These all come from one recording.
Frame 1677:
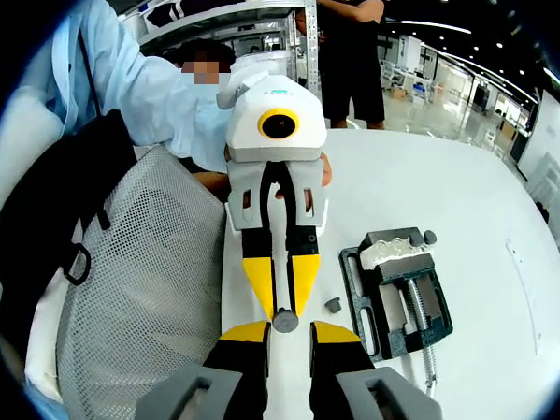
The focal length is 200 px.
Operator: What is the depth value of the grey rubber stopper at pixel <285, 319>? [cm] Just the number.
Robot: 12.1
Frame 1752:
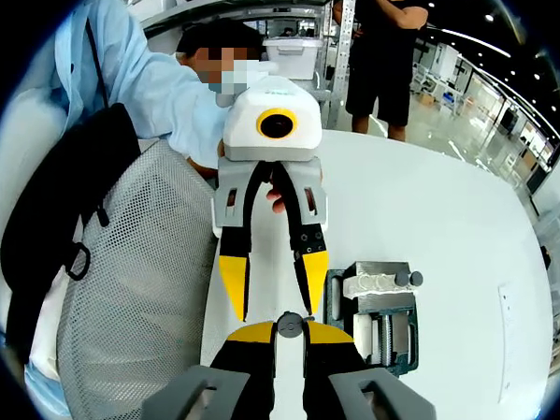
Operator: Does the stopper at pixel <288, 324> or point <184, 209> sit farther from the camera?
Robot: point <184, 209>
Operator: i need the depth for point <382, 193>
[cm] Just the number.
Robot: 34.4
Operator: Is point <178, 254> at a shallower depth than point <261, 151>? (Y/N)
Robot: N
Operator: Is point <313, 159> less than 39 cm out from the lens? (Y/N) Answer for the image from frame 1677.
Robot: Y
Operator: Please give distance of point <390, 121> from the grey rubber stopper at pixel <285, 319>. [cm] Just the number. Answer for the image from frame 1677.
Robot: 306.4
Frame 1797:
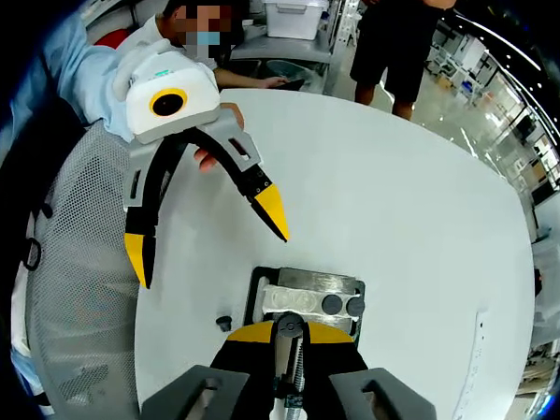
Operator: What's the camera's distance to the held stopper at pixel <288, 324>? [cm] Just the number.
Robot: 10.7
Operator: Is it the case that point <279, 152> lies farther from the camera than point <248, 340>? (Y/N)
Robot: Y
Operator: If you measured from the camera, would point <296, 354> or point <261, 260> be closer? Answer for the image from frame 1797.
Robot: point <296, 354>
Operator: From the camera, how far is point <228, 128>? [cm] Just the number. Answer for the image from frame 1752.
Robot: 13.0
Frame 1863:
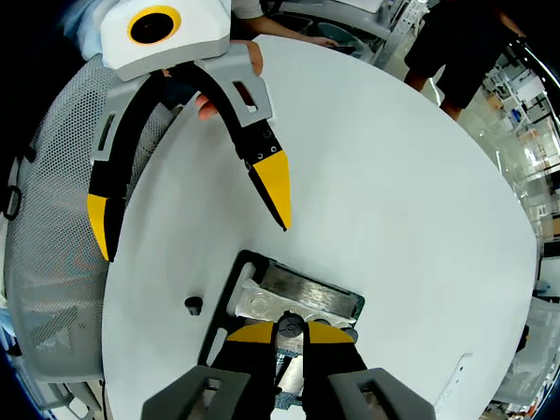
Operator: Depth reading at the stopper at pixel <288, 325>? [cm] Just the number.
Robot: 11.0
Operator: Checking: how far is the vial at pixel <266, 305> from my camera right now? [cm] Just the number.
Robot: 13.2
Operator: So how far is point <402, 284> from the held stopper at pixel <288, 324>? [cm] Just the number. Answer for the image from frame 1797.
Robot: 20.1
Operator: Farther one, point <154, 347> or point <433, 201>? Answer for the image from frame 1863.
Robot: point <433, 201>
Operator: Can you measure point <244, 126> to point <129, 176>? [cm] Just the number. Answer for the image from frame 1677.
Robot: 17.7
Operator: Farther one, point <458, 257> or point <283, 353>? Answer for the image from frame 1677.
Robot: point <458, 257>
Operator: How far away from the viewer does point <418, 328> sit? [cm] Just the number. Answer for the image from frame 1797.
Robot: 19.1
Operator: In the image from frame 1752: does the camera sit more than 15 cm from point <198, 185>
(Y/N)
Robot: Y
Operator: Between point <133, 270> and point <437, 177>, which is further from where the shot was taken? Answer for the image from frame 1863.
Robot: point <437, 177>
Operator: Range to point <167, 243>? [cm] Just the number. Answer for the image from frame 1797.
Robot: 23.2
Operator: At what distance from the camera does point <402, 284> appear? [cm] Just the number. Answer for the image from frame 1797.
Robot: 22.0
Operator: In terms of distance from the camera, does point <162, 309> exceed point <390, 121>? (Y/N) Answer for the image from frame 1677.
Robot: N
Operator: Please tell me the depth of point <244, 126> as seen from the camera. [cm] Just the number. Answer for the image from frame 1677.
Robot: 12.4
